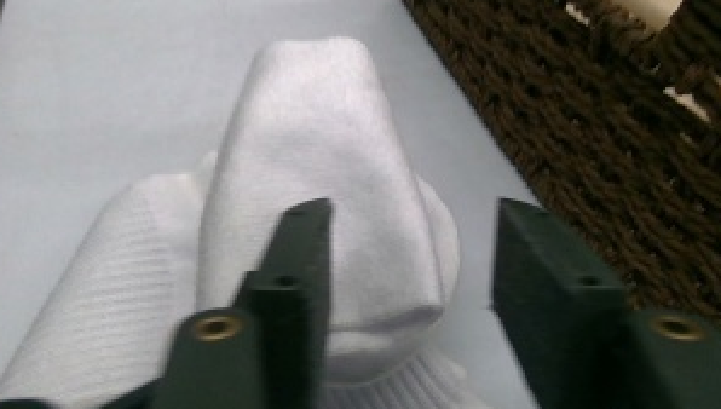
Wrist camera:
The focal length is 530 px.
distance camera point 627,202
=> Roughly 0.165 m from the viewpoint.
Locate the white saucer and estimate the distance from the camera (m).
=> I'd need a view that shows the white saucer, and this one doesn't.
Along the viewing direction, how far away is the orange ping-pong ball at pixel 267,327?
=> There isn't an orange ping-pong ball in this view.
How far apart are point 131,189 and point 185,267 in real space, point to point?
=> approx 0.040 m
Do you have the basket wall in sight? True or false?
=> True.
